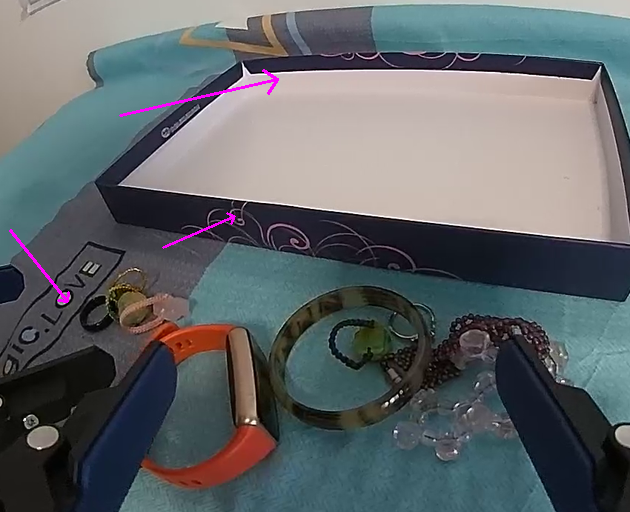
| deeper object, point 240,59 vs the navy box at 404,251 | point 240,59 |
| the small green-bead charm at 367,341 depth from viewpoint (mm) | 170 |
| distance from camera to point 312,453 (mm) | 148 |
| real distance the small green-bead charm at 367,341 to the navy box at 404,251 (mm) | 43 |
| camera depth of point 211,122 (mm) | 345 |
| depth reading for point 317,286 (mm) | 204 |
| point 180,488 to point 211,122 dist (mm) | 277 |
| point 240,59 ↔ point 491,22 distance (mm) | 273 |
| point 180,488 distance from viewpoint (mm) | 146 |
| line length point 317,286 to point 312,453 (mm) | 79 |
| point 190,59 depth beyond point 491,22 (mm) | 162 |
